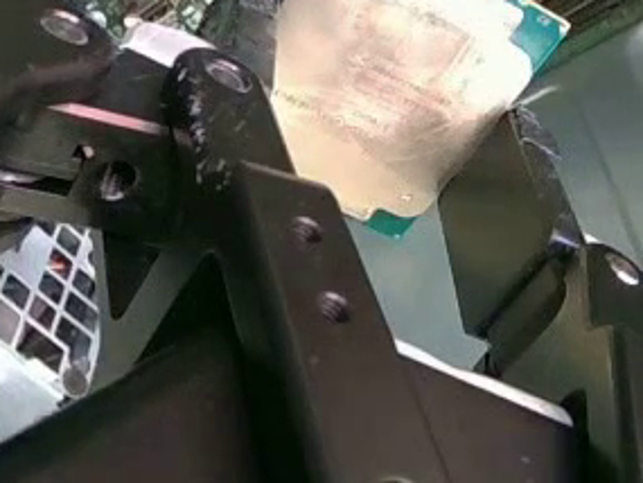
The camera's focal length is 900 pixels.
What's the depth of the spot at (x=183, y=416) in this frame?
Answer:
2.8 inches
If you measured from the camera, would the spot at (x=190, y=215) or the gripped cpu located at (x=380, y=66) be closer?
Answer:
the spot at (x=190, y=215)
Order the spot at (x=565, y=125) and the spot at (x=610, y=380) by distance to the camera: which is closest?
Answer:
the spot at (x=610, y=380)
how far away is the spot at (x=134, y=48) from the camera in this shot
Answer:
4.6 inches
Camera-to-spot at (x=84, y=369) range?
Answer:
13.3 inches
How far off is the spot at (x=359, y=470) from whoever took this picture?
Answer:
2.6 inches
What's the 3D distance the spot at (x=183, y=416) to the gripped cpu located at (x=380, y=66)?
Answer:
3.3 inches
